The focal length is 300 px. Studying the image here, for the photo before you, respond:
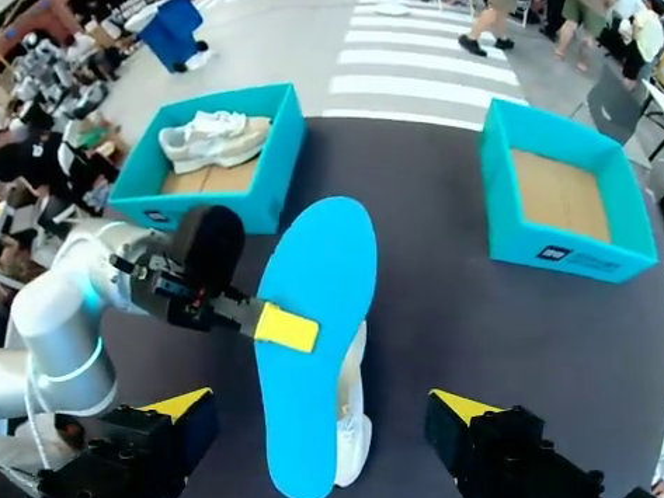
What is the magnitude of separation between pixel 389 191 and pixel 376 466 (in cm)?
50.2

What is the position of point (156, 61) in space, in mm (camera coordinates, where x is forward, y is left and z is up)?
(2839, 2255, 2618)

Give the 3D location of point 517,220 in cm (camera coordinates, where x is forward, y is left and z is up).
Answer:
(38.1, -27.7, 5.0)

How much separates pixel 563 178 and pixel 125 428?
810 mm

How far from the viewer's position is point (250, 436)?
420 millimetres

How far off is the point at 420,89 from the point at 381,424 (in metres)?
2.061

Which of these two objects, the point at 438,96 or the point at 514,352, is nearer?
the point at 514,352

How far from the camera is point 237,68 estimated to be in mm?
2235

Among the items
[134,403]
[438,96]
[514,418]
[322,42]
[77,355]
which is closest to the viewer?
[514,418]

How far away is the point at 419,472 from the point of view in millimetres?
365

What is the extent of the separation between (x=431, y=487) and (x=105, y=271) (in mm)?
557

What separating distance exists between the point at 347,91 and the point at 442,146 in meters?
1.535

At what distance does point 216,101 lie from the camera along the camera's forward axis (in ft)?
1.951

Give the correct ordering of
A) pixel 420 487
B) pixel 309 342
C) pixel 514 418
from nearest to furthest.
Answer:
pixel 514 418 → pixel 309 342 → pixel 420 487

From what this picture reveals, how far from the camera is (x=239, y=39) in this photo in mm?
2528

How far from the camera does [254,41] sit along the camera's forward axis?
2440 mm

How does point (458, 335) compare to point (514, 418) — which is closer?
point (514, 418)

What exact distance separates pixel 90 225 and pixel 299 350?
0.306m

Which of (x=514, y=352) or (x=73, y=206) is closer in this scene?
(x=514, y=352)

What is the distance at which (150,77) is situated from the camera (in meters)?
2.608

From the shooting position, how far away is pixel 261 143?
0.617 meters

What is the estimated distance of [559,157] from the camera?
542 millimetres

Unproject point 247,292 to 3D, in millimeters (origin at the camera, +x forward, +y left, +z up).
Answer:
(526, 155, -78)
